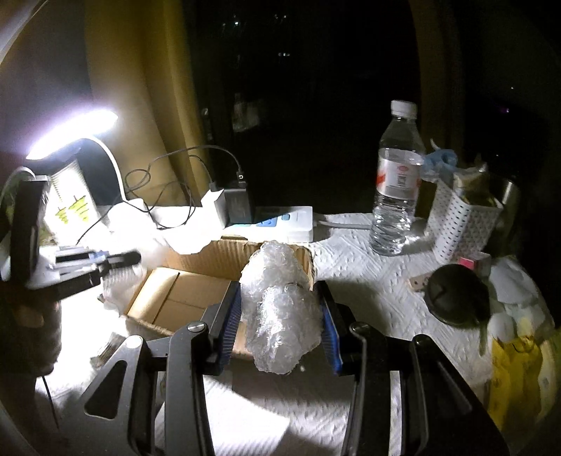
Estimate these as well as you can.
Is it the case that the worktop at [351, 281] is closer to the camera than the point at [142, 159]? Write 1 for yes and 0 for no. 1
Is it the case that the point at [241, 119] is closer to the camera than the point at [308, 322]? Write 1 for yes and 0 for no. 0
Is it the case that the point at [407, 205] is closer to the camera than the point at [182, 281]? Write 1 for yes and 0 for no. 1
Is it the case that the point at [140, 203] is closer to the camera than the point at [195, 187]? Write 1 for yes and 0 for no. 1
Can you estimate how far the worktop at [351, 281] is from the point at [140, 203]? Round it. 0.41 metres
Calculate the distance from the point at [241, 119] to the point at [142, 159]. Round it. 0.28 metres
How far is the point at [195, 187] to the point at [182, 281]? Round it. 0.36 metres
